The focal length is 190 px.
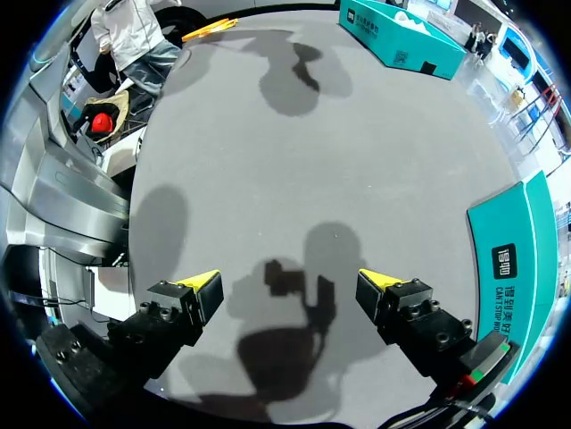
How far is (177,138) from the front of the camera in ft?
1.00

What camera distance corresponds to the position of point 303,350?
193 millimetres

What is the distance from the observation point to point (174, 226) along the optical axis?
25.3 cm

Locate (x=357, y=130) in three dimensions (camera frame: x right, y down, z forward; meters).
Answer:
(0.114, -0.127, 0.286)

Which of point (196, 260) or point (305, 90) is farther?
point (305, 90)

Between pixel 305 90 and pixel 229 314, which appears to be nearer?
pixel 229 314

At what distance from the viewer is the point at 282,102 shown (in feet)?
1.03

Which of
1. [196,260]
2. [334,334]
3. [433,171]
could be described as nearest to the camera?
[334,334]

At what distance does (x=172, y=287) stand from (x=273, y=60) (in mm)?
495

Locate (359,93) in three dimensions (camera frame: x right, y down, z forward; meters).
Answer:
(0.142, -0.226, 0.315)

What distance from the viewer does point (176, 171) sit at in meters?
0.28

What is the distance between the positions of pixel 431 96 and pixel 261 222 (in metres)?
0.50

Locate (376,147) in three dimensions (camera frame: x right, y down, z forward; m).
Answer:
(0.140, -0.095, 0.275)

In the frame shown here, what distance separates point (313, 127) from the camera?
0.953ft

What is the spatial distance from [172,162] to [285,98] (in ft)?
0.78

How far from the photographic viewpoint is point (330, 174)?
264 millimetres

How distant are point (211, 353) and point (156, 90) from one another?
151.2cm

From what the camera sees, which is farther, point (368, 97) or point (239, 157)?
point (368, 97)

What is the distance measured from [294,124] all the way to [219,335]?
13.48 inches

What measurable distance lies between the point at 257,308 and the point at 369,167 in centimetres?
25.4

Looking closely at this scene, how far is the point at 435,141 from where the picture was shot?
275 mm

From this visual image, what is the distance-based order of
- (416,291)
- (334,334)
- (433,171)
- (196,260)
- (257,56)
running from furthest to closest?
(257,56)
(433,171)
(196,260)
(334,334)
(416,291)

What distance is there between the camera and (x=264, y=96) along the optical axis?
12.65 inches
